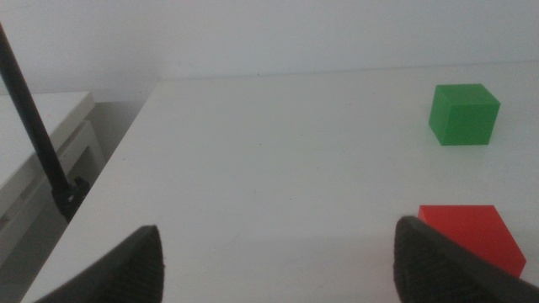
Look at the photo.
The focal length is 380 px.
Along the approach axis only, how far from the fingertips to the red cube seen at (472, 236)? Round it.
12 centimeters.
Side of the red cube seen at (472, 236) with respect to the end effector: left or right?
Right.
